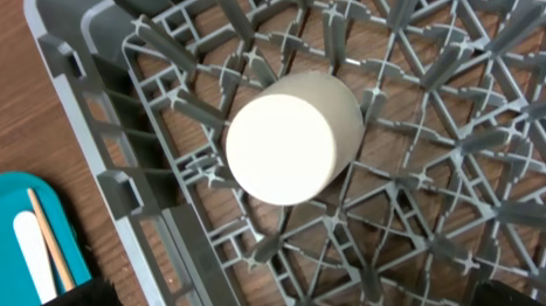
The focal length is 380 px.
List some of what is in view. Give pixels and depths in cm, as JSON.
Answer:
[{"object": "small white cup", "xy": [291, 138], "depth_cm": 18.6}, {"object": "grey rack", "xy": [531, 127], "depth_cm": 26.4}]

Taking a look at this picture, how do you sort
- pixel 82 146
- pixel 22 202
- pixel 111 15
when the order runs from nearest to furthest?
pixel 82 146, pixel 111 15, pixel 22 202

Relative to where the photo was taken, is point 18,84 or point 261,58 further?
point 18,84

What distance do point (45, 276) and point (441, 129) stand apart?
343 millimetres

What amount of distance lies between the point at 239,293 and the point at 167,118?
0.153 metres

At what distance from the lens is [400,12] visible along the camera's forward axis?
253 millimetres

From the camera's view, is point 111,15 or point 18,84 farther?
point 18,84

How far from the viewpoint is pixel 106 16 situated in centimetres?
28.7

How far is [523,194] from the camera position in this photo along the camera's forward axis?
26.3cm

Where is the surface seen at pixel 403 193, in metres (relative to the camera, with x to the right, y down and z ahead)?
(0.097, 0.030, 0.276)

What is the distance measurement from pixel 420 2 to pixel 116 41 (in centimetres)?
24.0

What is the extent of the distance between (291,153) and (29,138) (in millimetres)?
276

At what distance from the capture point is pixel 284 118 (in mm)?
185

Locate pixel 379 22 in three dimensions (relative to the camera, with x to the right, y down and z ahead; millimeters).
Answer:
(81, -99, 287)

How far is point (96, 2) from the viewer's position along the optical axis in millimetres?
275

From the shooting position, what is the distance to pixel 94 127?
237mm

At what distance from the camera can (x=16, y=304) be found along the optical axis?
33.1cm

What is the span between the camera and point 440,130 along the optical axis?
0.911 ft
